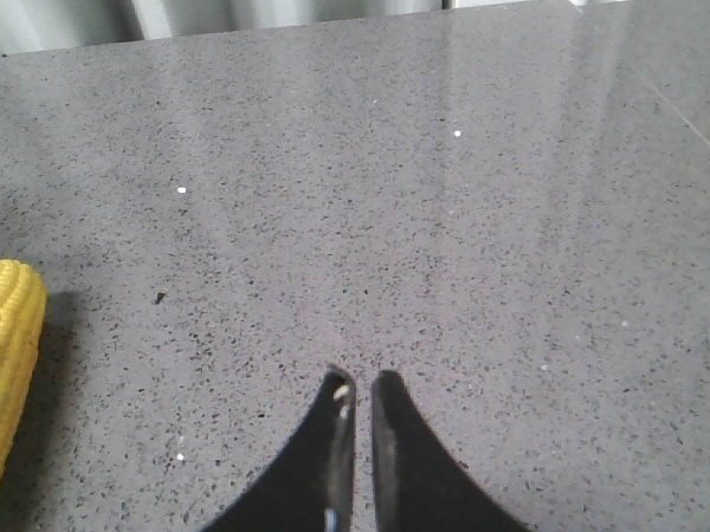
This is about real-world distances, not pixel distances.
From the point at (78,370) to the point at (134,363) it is 2.6cm.
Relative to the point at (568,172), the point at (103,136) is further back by 6.2cm.
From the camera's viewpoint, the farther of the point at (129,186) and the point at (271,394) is the point at (129,186).
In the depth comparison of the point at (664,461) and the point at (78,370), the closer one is the point at (664,461).
